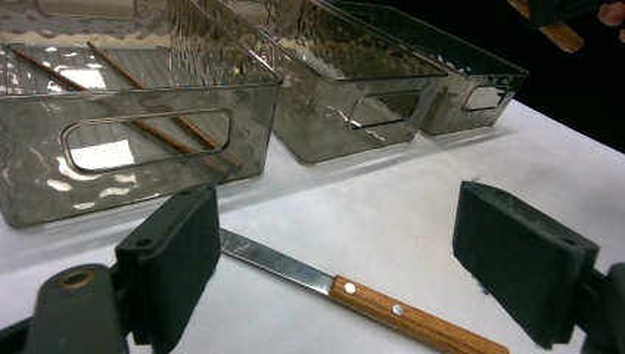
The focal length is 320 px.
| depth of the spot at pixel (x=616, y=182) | 39 cm |
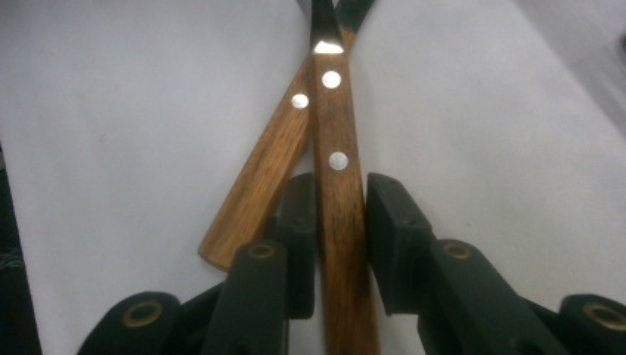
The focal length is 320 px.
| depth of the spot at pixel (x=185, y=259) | 11 cm |
